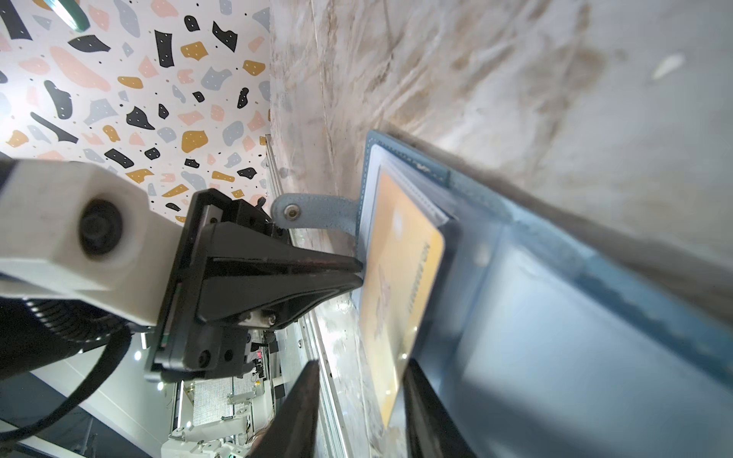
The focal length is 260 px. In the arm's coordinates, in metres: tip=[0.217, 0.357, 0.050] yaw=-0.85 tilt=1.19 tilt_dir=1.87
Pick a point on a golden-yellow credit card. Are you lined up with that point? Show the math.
Golden-yellow credit card: pixel (406, 242)
Spot straight below the gripper: (393, 362)
Error right in the picture ≈ 0.009 m
Error up in the picture ≈ 0.045 m
Picture right, in the arm's axes = (cos(yaw), sin(yaw)) = (cos(-0.85), sin(-0.85)) = (0.660, -0.751)
Picture up, in the arm's axes = (-sin(yaw), cos(yaw)) = (0.751, 0.660)
Move = error right · picture right + error up · picture up = 0.009 · (0.660, -0.751) + 0.045 · (0.751, 0.660) = (0.040, 0.023) m
New position = tip + move = (0.217, 0.357) + (0.040, 0.023) = (0.257, 0.380) m
Distance to move = √(0.040² + 0.023²) = 0.046 m
Lined up (within 0.02 m)? 0.046 ≥ 0.02, so no
